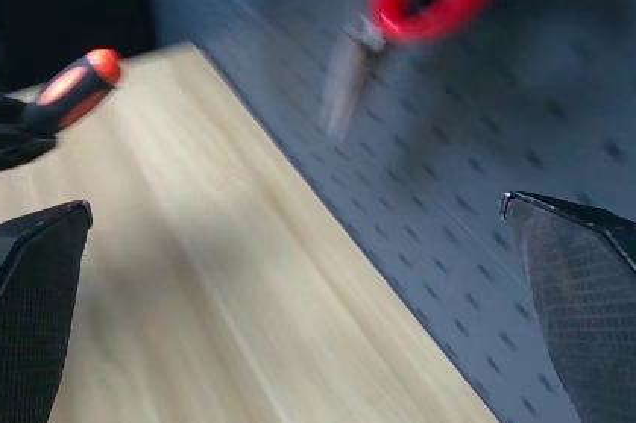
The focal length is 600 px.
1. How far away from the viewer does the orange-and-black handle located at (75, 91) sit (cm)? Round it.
31 centimetres
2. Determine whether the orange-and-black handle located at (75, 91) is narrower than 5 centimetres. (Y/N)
Y
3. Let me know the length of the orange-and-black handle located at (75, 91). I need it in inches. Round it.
2 inches
